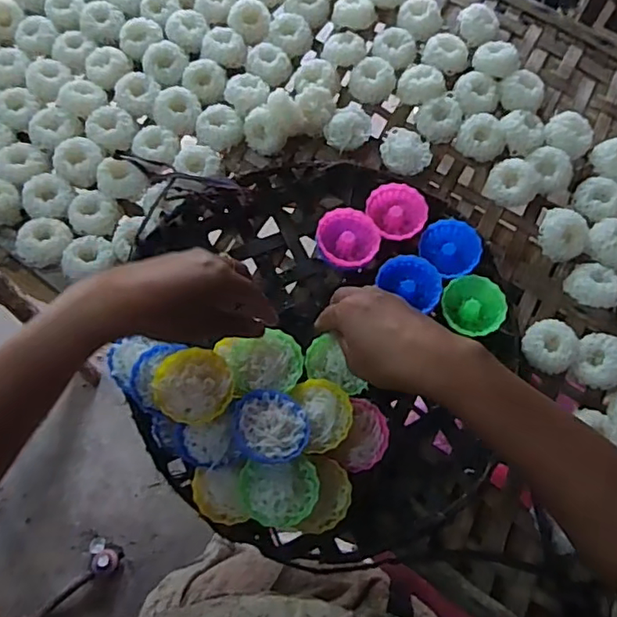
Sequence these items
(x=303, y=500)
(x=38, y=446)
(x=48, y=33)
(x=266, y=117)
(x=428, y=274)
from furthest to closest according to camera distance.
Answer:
(x=38, y=446) > (x=48, y=33) > (x=266, y=117) > (x=428, y=274) > (x=303, y=500)

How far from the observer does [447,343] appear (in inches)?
15.03

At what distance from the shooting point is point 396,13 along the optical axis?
0.68 meters

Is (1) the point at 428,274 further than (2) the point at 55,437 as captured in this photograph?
No

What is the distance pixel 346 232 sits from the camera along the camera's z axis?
1.792 ft

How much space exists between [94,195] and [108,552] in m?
1.07

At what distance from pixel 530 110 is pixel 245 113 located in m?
0.32

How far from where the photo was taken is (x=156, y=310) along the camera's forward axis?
375 millimetres

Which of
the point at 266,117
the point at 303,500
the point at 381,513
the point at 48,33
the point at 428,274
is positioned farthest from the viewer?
the point at 48,33

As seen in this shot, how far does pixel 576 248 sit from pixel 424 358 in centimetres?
28.6

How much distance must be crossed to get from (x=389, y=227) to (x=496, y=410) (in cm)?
25.8

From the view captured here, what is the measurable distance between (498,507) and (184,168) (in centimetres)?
45.9

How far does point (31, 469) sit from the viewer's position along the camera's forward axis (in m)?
1.44

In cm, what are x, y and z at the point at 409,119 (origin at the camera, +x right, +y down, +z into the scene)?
(11.8, -21.9, 63.9)

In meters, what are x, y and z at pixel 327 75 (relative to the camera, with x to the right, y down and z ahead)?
(0.022, -0.264, 0.631)

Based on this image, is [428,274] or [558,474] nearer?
[558,474]

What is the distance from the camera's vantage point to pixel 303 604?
35.3cm

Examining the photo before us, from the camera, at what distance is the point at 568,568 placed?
47.3 centimetres

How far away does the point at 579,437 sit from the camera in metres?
0.35

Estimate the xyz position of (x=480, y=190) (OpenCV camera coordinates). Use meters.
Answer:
(0.192, -0.131, 0.608)

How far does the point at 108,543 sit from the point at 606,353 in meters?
1.28

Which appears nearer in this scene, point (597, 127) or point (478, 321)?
point (478, 321)

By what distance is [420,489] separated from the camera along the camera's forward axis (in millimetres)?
492
